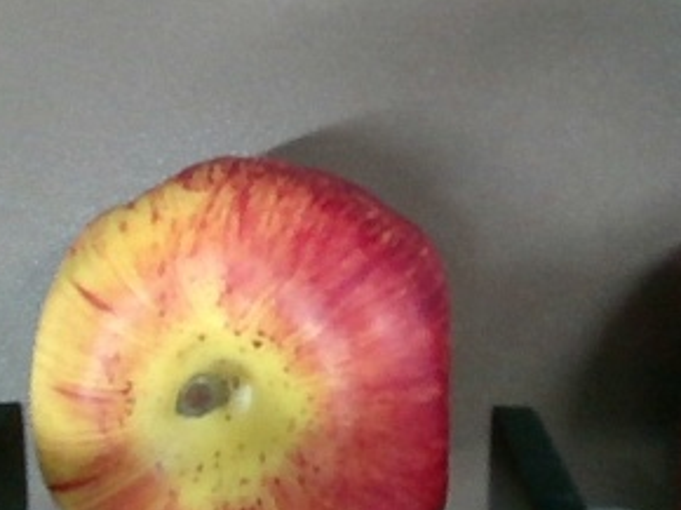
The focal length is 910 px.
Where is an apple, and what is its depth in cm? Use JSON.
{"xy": [240, 414], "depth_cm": 13.2}
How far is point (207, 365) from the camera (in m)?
0.132
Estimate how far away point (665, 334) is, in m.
0.180
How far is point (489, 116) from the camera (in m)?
0.187
